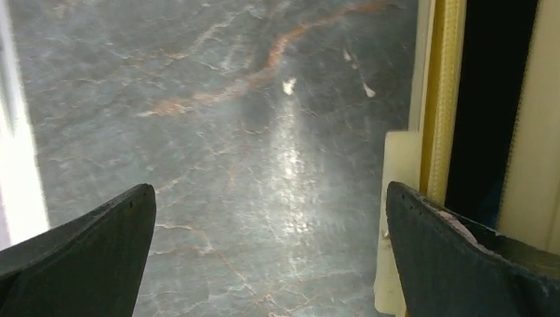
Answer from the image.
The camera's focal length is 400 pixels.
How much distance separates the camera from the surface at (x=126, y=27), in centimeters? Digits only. 24.8
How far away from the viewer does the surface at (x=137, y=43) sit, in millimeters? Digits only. 250
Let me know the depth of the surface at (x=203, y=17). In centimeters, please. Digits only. 24.0
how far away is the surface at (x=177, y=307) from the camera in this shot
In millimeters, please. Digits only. 300
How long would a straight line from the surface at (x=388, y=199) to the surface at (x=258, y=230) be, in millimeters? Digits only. 142
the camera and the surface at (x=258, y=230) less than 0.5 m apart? Yes
